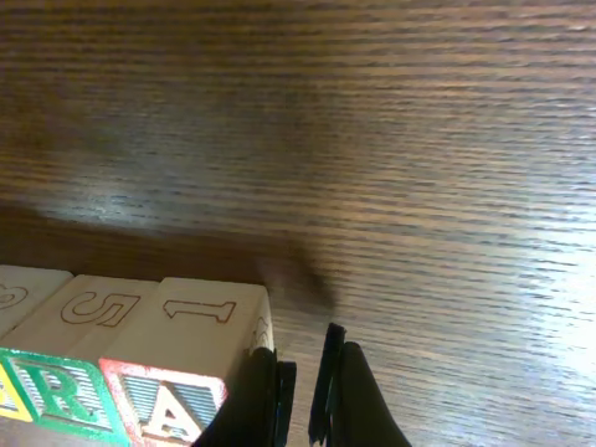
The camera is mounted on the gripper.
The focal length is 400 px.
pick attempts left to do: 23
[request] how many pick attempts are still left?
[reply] 23 pick attempts
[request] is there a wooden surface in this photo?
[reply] yes, there is
[request] Estimate how far from the lens point column 519, row 201 is. (in inches) Round it. Spell it out.
[reply] three inches
[request] How far does the camera sit from point column 574, row 247 in inches? Round it. Spell it out.
[reply] three inches
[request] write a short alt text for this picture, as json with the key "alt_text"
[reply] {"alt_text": "a row of wooden toy blocks on a dark wood grain surface, next to a black gripper"}
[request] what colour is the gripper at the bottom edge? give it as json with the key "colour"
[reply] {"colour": "black"}
[request] Say the depth of the block seen at column 201, row 354. (in inches) Round it. Spell it out.
[reply] three inches
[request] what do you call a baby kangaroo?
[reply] a joey
